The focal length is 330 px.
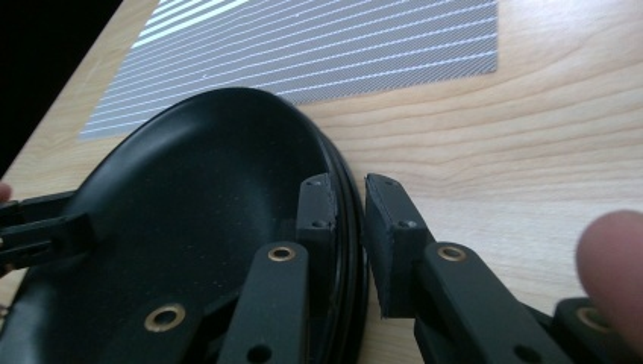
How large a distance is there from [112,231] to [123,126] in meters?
0.173

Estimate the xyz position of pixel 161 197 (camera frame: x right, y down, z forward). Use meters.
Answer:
(-0.106, 0.011, 0.218)

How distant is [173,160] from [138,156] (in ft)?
0.086

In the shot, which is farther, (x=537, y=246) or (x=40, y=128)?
(x=40, y=128)

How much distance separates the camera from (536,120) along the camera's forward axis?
14.3 centimetres

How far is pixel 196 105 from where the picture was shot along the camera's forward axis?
0.207 m

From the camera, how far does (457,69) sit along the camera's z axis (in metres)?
0.176

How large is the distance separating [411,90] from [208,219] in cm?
13.9

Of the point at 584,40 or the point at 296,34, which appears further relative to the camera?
the point at 296,34

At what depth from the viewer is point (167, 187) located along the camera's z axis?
8.61 inches

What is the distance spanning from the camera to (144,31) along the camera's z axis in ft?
1.511

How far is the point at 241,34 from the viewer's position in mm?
313

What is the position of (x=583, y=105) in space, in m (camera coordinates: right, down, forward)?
(0.109, -0.032, 0.136)

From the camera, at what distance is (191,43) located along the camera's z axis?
14.22 inches

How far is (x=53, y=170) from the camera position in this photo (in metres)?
0.388

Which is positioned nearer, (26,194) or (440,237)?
(440,237)

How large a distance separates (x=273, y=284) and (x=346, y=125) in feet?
0.477
